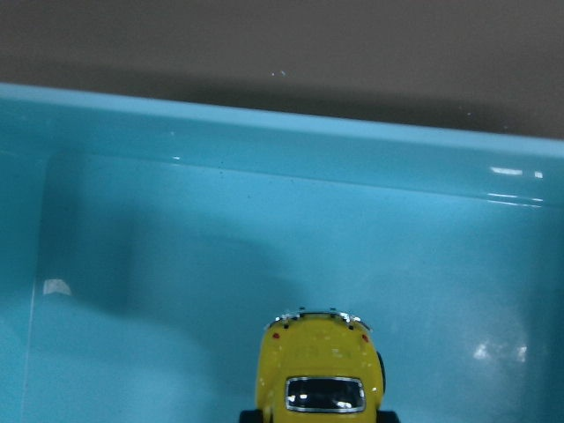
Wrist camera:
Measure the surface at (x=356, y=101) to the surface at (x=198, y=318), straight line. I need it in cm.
Estimated: 13.7 centimeters.
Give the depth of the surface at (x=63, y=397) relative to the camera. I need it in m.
Maybe 0.218 meters.
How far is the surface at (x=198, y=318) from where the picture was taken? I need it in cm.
21.1 centimeters, roughly.
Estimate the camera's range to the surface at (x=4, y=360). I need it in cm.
Its depth is about 21.0 centimeters.
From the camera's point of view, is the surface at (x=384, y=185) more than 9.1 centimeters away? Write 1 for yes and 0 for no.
1
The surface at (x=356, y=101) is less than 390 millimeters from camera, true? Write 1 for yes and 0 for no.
1
